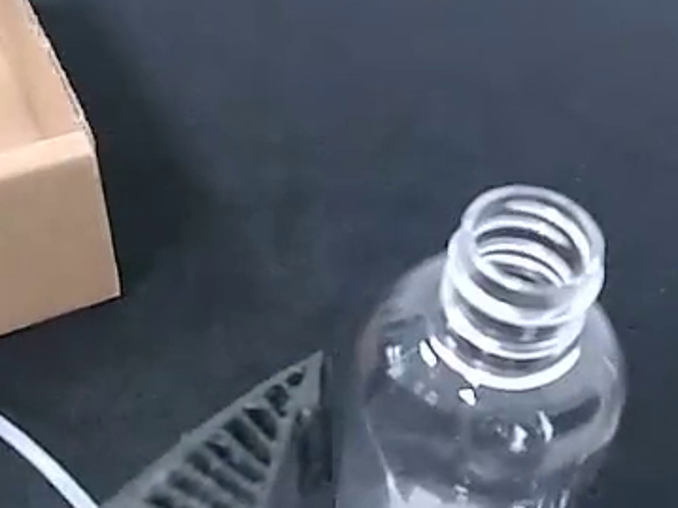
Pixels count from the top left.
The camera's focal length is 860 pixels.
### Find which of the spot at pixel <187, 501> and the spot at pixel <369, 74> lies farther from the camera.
The spot at pixel <369, 74>.

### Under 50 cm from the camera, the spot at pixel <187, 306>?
Yes.

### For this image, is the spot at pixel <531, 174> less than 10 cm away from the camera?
No.

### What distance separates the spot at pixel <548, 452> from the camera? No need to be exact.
12 cm.

